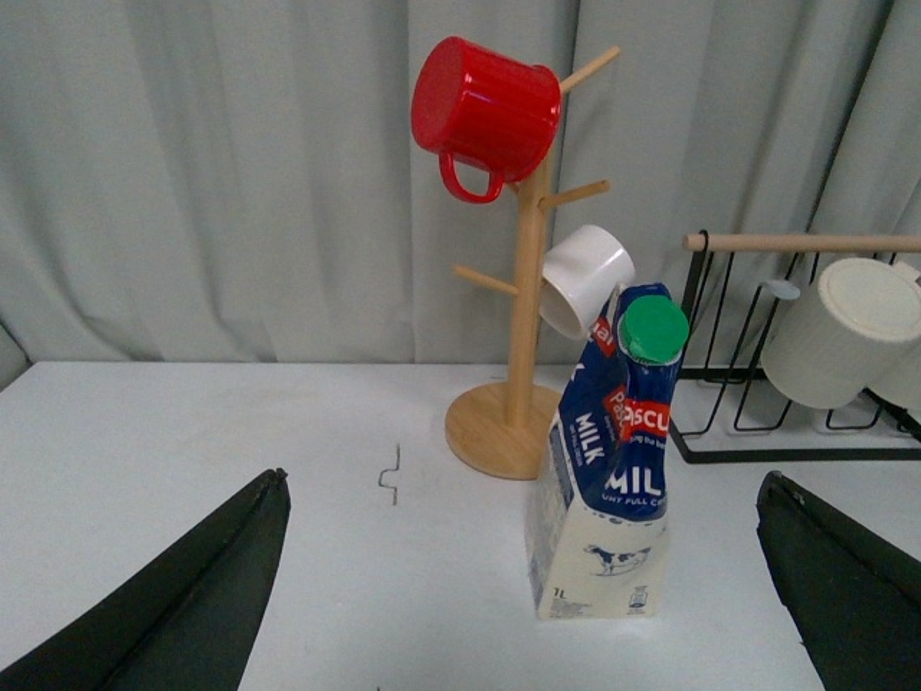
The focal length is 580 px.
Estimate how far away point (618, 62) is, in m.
0.424
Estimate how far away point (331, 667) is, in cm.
33.0
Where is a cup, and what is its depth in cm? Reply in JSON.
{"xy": [484, 107], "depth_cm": 31.7}
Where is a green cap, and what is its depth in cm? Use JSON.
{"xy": [654, 324], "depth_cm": 25.9}
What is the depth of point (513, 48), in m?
0.420
